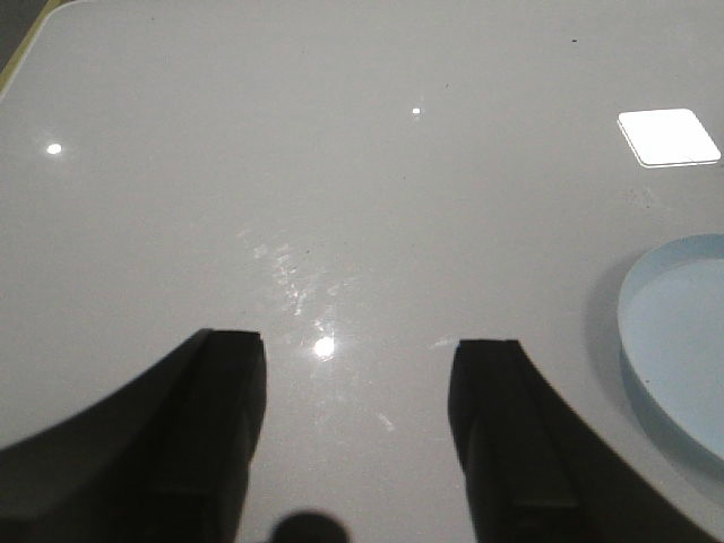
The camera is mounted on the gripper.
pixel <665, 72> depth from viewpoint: 22.5 in
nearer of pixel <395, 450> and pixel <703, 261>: Pixel <395, 450>
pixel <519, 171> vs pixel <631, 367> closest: Pixel <631, 367>
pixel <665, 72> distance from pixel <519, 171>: 8.7 in
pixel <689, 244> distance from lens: 16.2 in
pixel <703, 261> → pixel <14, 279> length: 20.6 in
